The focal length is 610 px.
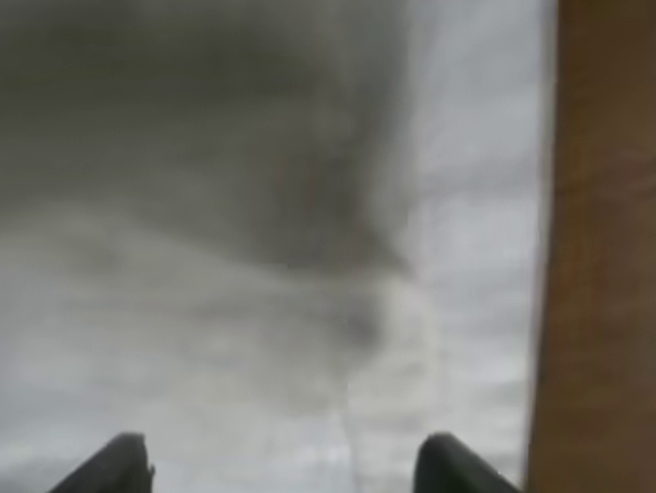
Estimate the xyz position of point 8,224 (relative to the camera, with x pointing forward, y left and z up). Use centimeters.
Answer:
(13.2, 7.2, 0.5)

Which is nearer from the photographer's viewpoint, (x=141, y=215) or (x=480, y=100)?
(x=480, y=100)

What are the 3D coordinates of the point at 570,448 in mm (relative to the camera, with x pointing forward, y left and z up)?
(118, -45, -38)

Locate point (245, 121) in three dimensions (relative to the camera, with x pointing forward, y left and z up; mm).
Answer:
(105, 15, 22)

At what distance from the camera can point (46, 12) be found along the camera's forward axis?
0.347 feet

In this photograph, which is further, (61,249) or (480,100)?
(61,249)

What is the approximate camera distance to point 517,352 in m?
0.112

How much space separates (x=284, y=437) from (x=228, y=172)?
6.4 cm

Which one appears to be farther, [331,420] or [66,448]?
[66,448]

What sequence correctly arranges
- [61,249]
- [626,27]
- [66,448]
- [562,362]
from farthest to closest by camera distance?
[66,448] > [61,249] > [562,362] > [626,27]

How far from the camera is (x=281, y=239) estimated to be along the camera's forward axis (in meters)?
0.114

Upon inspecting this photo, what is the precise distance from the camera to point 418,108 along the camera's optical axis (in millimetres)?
96

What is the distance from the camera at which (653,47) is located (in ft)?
0.276

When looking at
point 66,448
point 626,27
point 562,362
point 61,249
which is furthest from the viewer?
point 66,448

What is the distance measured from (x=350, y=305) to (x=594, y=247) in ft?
0.141

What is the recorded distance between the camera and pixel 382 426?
0.422 ft

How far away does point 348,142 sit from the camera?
10.2 cm

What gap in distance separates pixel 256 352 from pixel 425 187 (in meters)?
0.053

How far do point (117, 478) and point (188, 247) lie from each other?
54 millimetres

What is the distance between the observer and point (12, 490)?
0.607 ft

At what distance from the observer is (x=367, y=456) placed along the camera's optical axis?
134mm

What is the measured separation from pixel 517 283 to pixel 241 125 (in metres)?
0.054
